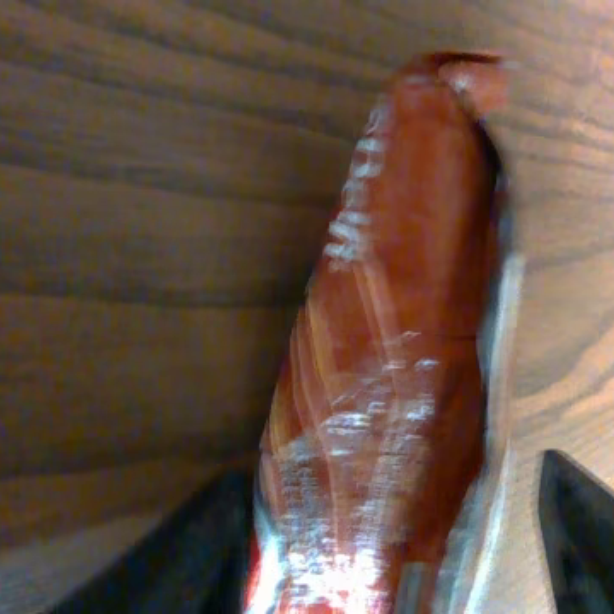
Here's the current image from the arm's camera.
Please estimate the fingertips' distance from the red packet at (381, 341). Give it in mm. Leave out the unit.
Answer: 31
